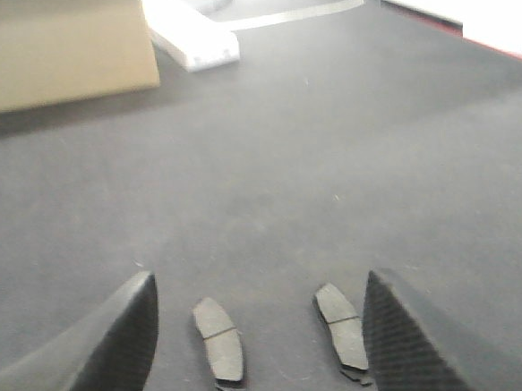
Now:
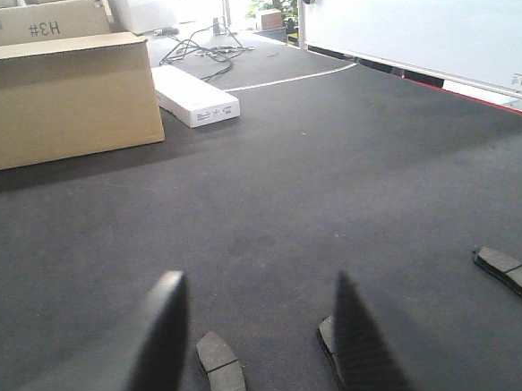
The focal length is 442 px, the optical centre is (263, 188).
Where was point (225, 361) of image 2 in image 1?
[222, 329]
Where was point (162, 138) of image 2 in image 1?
[157, 84]
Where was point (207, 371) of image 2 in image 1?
[204, 338]
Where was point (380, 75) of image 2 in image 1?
[389, 16]
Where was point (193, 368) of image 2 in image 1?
[191, 333]
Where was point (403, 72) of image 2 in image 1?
[413, 13]
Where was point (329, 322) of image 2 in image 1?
[327, 291]
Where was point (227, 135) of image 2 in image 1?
[226, 81]
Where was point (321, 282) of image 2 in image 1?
[320, 247]
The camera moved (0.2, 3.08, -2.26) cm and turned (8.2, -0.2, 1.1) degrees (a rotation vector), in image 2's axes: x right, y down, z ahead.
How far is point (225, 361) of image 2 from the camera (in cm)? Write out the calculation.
Same point in image 1: (222, 329)
Lens distortion: small
With the camera's turn undone = (222, 329) rotated by (-8.2, 0.2, -1.1) degrees = (225, 403)
Disparity in y = 403 − 361 = 42 px
Pixels from centre = 403 − 188 = 215 px
Depth = (focal length × move down − pixels from centre × move ahead) ÷ disparity = (442 × 3.08 − 215 × (-2.26)) ÷ 42 = (1361.36 − (-485.9)) ÷ 42 = 1847.26 ÷ 42 = 44.0 cm
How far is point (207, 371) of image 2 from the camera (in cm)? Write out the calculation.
Same point in image 1: (204, 338)
Lens distortion: small
With the camera's turn undone = (204, 338) rotated by (-8.2, 0.2, -1.1) degrees = (206, 414)
Disparity in y = 414 − 371 = 43 px
Pixels from centre = 414 − 188 = 226 px
Depth = (focal length × move down − pixels from centre × move ahead) ÷ disparity = (442 × 3.08 − 226 × (-2.26)) ÷ 43 = (1361.36 − (-510.76)) ÷ 43 = 1872.12 ÷ 43 = 43.5 cm
